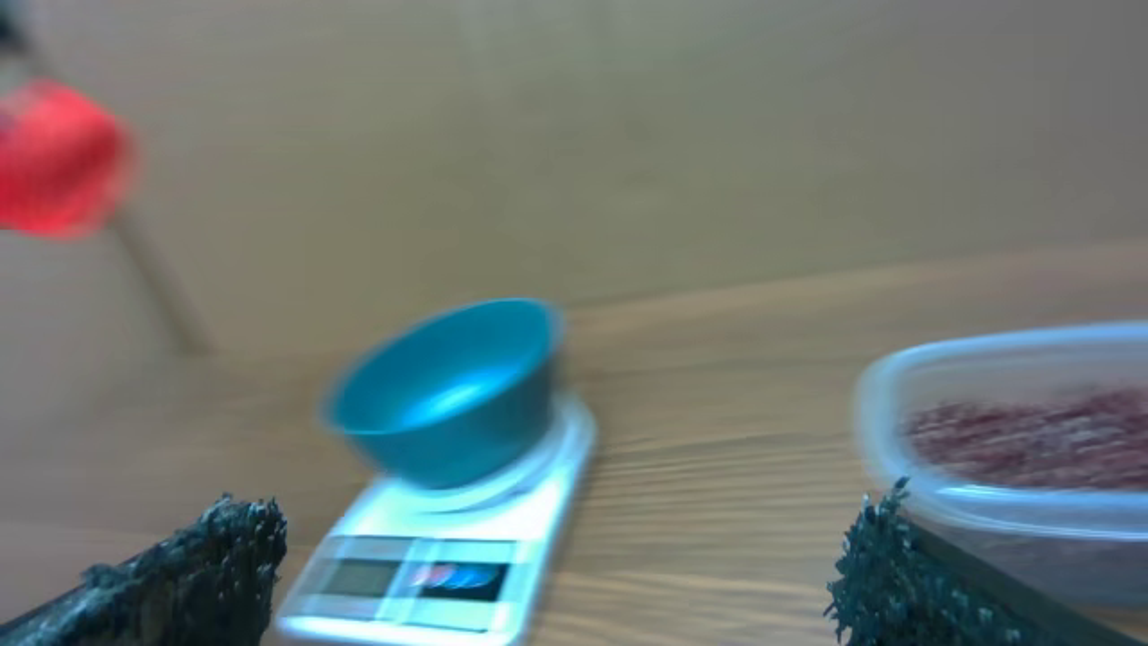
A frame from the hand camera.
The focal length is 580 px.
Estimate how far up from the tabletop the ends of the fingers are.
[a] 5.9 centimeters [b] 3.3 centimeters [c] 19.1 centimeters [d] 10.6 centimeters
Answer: c
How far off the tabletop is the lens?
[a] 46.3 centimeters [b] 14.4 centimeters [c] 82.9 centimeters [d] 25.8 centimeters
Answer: d
